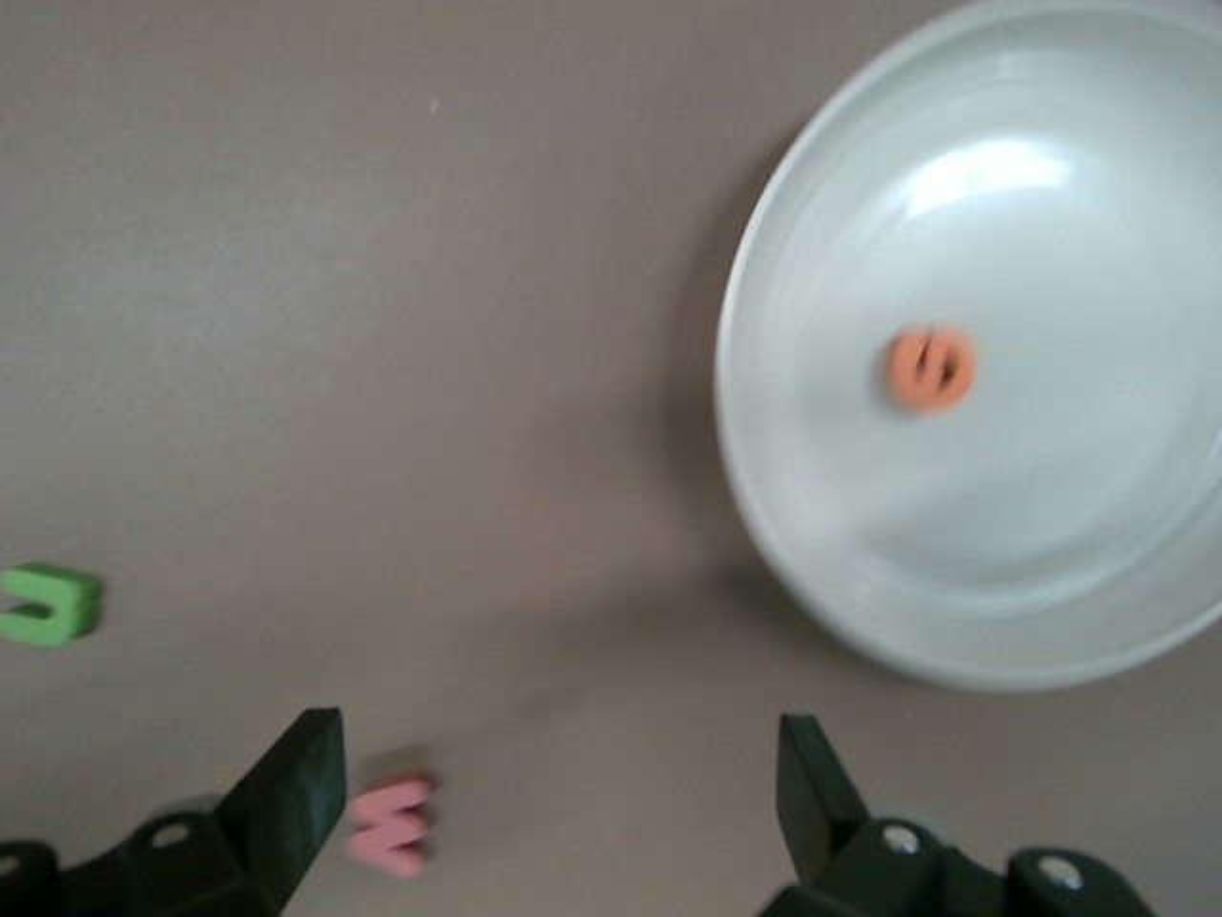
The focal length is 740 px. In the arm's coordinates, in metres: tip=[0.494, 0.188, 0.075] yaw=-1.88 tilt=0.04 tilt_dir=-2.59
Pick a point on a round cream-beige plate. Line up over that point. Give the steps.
Round cream-beige plate: at (1070, 574)
Going straight down, the gripper lands at: (573, 606)
Gap right in the picture ≈ 0.166 m
Gap up in the picture ≈ 0.009 m
Picture right, in the arm's axes = (cos(yaw), sin(yaw)) = (cos(-1.88), sin(-1.88)) = (-0.304, -0.953)
Picture up, in the arm's axes = (-sin(yaw), cos(yaw)) = (0.953, -0.304)
Move = gap right × picture right + gap up × picture up = 0.166 × (-0.304, -0.953) + 0.009 × (0.953, -0.304) = (-0.042, -0.161) m
Goal = tip + move = (0.494, 0.188) + (-0.042, -0.161) = (0.452, 0.027) m
Length of the move = √((-0.042)² + (-0.161)²) = 0.166 m
Lined up to begin with (within 0.02 m)? 0.166 ≥ 0.02, so no
